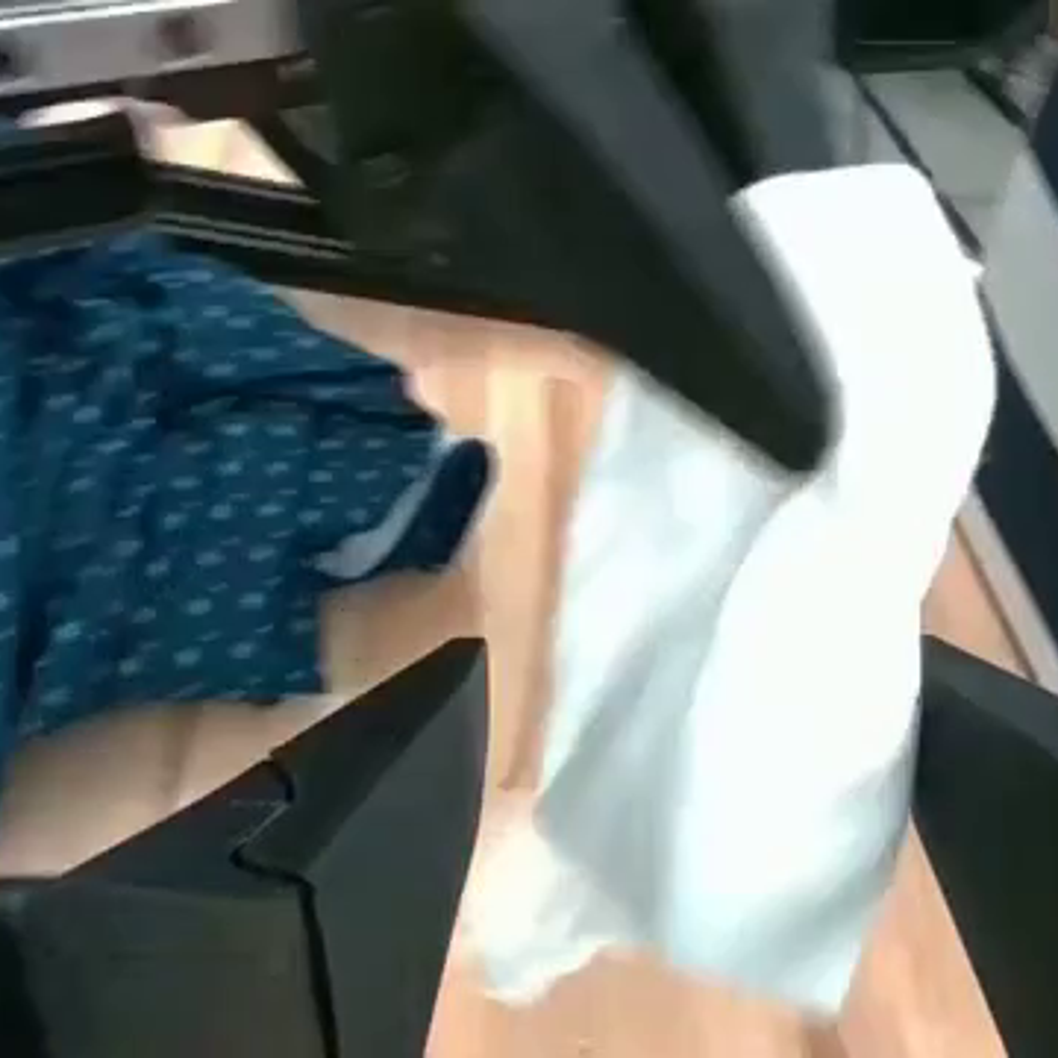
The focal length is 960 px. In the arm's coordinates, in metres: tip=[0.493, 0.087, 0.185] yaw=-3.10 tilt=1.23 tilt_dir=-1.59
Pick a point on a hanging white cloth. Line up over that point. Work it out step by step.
Hanging white cloth: at (818, 589)
Spot straight below the gripper: (712, 688)
Gap right in the image ≈ 0.005 m
Gap up in the image ≈ -0.005 m (measured in the arm's xy plane; from this camera angle, the point appears above the landing spot)
Image right, in the arm's axes = (cos(yaw), sin(yaw)) = (cos(-3.10), sin(-3.10)) = (-0.999, -0.042)
Image up, in the arm's axes = (-sin(yaw), cos(yaw)) = (0.042, -0.999)
Move = gap right × image right + gap up × image up = 0.005 × (-0.999, -0.042) + (-0.005) × (0.042, -0.999) = (-0.005, 0.005) m
Target = tip + move = (0.493, 0.087) + (-0.005, 0.005) = (0.488, 0.092) m
Distance to move = √((-0.005)² + 0.005²) = 0.007 m
Lined up to begin with (within 0.02 m)? 0.007 < 0.02, so yes
